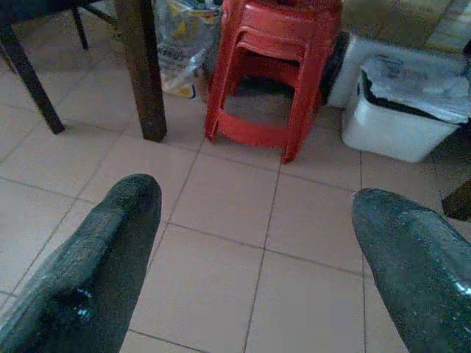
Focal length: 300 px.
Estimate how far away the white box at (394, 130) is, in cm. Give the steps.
Real span ≈ 31.0 cm
Opposite edges: (347, 105), (431, 150)
Apparent span = √((431 - 347)² + (150 - 105)²) = 95 px
Distance = focal length · real span / apparent span = 300 · 31.0 / 95 = 97.9 cm
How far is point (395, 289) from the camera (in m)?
0.077
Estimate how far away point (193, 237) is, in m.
0.816
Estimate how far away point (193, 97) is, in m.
1.117
